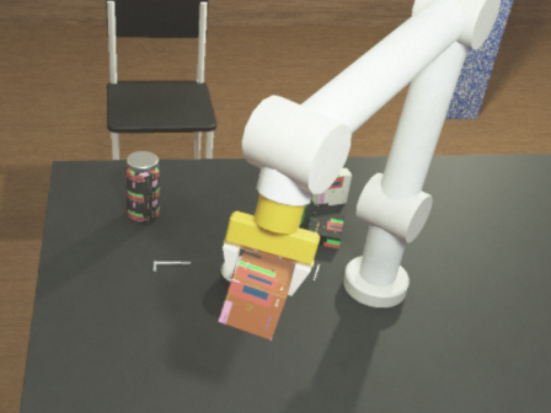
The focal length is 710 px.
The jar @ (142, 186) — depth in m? 1.48 m
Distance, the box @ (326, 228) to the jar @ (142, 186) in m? 0.41 m
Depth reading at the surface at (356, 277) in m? 1.42 m
